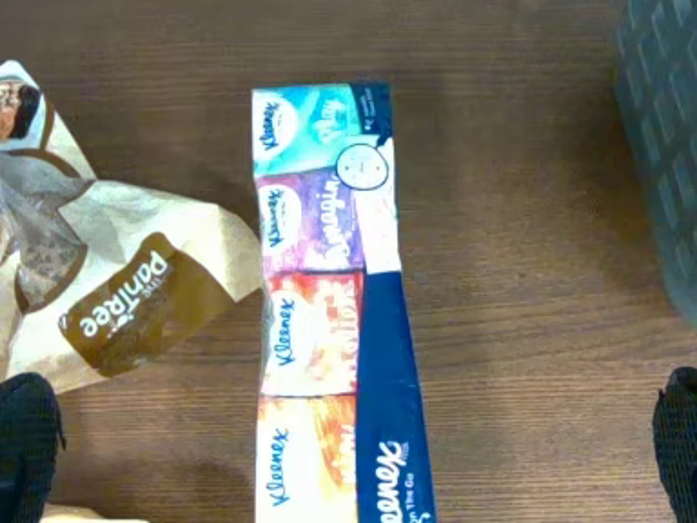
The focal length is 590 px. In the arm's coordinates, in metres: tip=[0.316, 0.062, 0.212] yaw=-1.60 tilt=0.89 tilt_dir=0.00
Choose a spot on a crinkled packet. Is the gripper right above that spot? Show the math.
Crinkled packet: at (343, 465)
Where the gripper would land: (381, 444)
Error right in the picture ~ -0.015 m
Error up in the picture ~ -0.008 m
Picture right, in the arm's axes = (cos(yaw), sin(yaw)) = (cos(-1.60), sin(-1.60)) = (-0.029, -1.000)
Picture up, in the arm's axes = (-sin(yaw), cos(yaw)) = (1.000, -0.029)
Move = error right * picture right + error up * picture up = -0.015 * (-0.029, -1.000) + (-0.008) * (1.000, -0.029) = (-0.008, 0.015) m
New position = tip + move = (0.316, 0.062) + (-0.008, 0.015) = (0.308, 0.077) m
Distance to move = sqrt((-0.008)**2 + 0.015**2) = 0.017 m
Lined up (within 0.02 m)? 0.017 < 0.02, so yes
